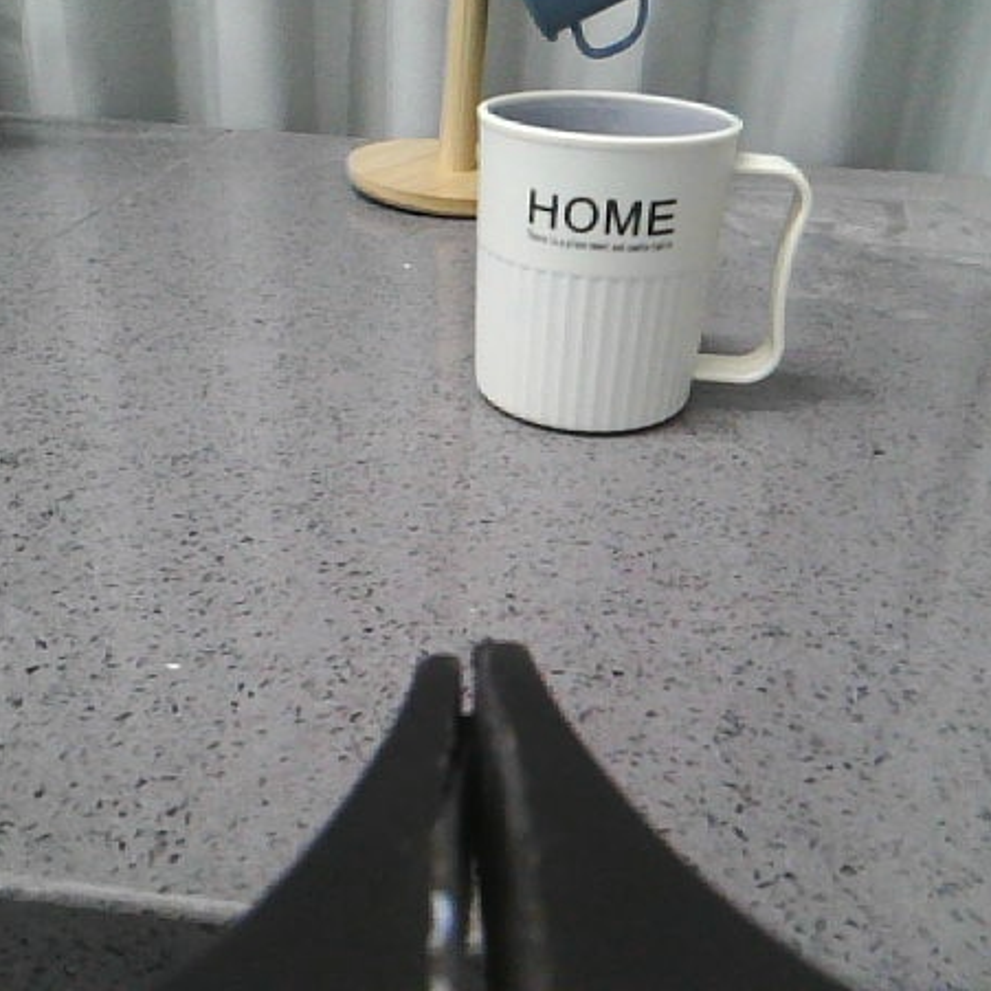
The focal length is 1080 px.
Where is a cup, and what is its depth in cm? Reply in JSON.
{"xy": [603, 262], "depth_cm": 32.8}
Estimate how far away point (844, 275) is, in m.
0.52
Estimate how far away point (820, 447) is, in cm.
35.7
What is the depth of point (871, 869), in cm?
20.1
